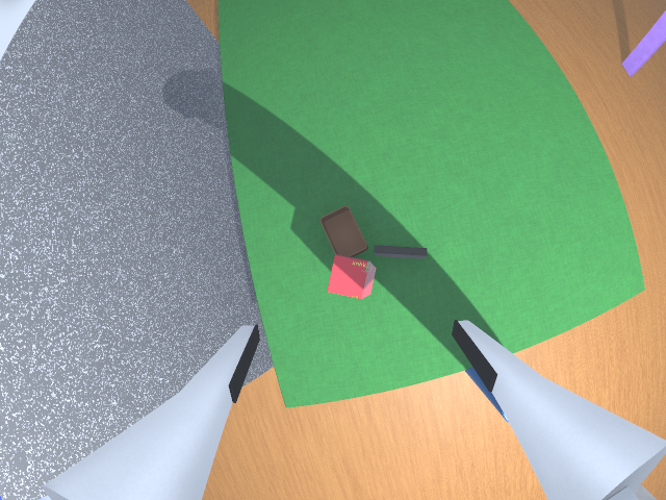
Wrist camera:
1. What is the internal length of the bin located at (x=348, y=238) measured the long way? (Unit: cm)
approximately 9 centimeters
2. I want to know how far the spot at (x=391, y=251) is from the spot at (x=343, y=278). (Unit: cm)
approximately 15 centimeters
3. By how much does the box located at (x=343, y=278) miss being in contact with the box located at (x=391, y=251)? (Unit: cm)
approximately 2 centimeters
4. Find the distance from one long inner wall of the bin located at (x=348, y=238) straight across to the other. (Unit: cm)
approximately 6 centimeters
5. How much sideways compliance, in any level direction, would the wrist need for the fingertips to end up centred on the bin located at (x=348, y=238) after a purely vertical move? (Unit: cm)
approximately 14 centimeters
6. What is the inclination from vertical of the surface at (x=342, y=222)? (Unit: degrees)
approximately 90 deg
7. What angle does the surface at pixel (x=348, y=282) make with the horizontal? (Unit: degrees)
approximately 0 deg
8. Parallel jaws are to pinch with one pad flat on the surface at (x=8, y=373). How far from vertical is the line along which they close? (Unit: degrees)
approximately 90 deg
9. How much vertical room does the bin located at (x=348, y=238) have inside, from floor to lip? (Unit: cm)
approximately 3 centimeters
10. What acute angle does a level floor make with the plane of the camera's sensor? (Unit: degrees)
approximately 13 deg
